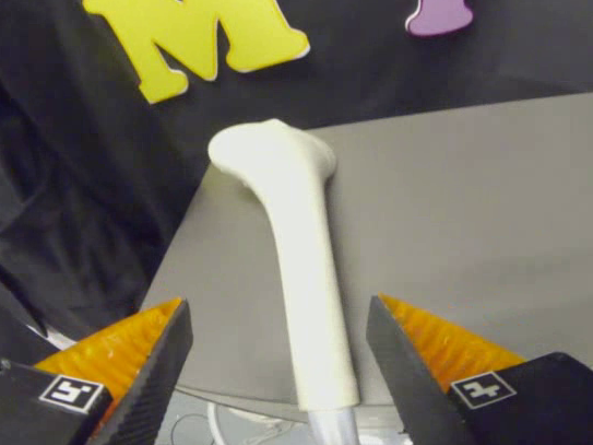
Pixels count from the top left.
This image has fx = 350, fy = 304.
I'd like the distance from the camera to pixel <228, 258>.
About 27.7 cm.
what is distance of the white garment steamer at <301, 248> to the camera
About 20.7 cm.
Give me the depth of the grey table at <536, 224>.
About 20.1 cm.
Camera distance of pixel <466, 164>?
About 26.6 cm.
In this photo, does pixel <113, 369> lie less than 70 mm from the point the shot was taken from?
Nope.
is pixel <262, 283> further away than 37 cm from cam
Nope.
